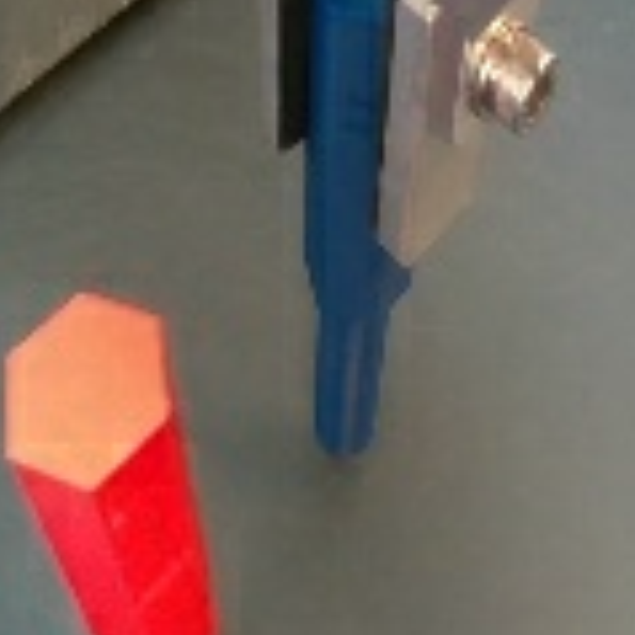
camera-to-spot at (178, 109) distance:
0.275 m.
depth order the spot at (104, 429) vs the spot at (120, 178) - farther:
The spot at (120, 178).
Distance (the spot at (178, 109), the spot at (386, 381)):
0.103 m.
